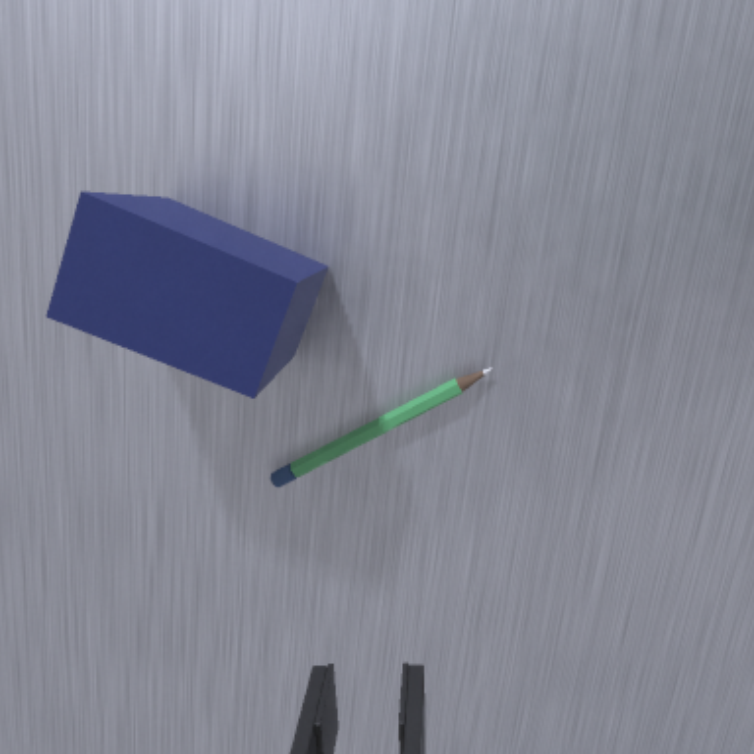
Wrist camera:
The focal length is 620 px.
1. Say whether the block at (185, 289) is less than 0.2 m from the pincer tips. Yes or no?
Yes
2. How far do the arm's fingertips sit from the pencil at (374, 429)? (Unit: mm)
143 mm
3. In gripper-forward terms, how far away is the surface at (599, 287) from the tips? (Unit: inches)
6.1 in
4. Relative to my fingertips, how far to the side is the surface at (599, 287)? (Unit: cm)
8.3 cm right
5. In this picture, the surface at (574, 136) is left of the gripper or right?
Right
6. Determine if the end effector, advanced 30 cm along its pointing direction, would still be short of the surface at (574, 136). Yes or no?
No
